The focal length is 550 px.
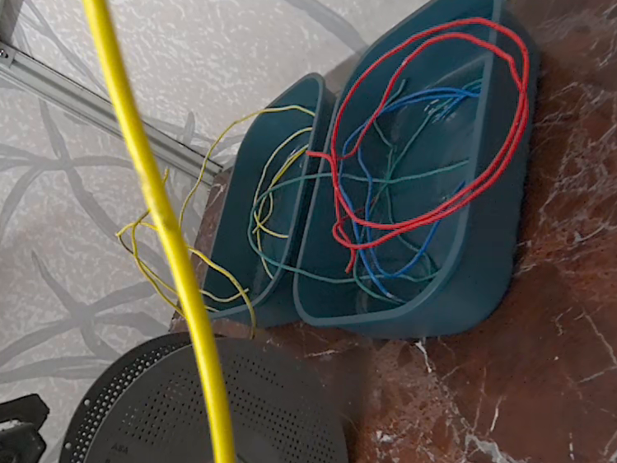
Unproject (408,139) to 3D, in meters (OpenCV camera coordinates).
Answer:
(0.083, -0.073, 0.525)

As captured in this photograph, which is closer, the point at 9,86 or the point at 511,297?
the point at 511,297

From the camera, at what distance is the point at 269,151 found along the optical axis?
2.234 ft

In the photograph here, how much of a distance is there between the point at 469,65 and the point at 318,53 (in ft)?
0.770

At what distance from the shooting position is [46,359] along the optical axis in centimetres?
76.6

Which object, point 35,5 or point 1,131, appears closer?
point 35,5

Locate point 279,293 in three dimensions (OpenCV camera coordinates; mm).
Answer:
(-30, 54, 495)

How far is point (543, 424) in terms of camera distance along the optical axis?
0.326 m

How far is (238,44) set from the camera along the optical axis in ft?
2.272

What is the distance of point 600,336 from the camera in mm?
325

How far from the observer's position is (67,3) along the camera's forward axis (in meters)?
0.687

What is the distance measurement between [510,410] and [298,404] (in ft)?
0.437

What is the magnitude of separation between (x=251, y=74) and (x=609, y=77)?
44.2 cm

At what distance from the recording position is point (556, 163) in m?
0.397

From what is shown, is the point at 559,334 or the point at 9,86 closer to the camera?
the point at 559,334

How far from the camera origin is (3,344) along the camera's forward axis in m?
0.734

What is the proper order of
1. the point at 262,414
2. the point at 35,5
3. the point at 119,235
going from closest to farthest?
the point at 262,414
the point at 35,5
the point at 119,235

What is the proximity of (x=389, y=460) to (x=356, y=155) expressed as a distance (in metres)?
0.243

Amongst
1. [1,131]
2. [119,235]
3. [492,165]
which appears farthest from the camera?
[119,235]

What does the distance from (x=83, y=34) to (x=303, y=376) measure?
1.862ft

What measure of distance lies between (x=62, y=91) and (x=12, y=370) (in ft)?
1.312

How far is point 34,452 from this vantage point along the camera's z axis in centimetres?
25.2

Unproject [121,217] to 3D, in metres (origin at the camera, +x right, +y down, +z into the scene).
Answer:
(-0.308, -0.020, 0.872)
